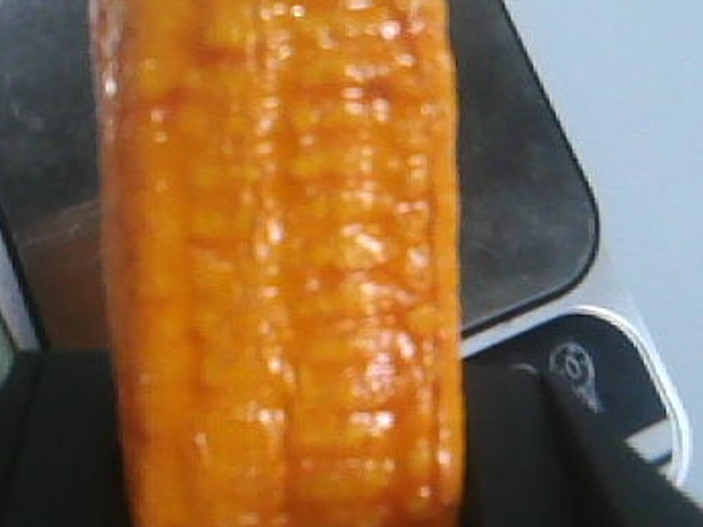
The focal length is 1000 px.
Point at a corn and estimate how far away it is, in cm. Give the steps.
Position in the image: (274, 66)
Endpoints: (104, 256), (453, 238)
Size in the image = sqrt((453 - 104)**2 + (256 - 238)**2) = 349 px
Physical size ~ 3.2 cm
Depth = focal length * physical size / size in the image = 1000 * 3.2 / 349 = 9.2 cm
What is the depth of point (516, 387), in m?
0.109
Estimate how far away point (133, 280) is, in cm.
8.9
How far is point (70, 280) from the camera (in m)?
0.209
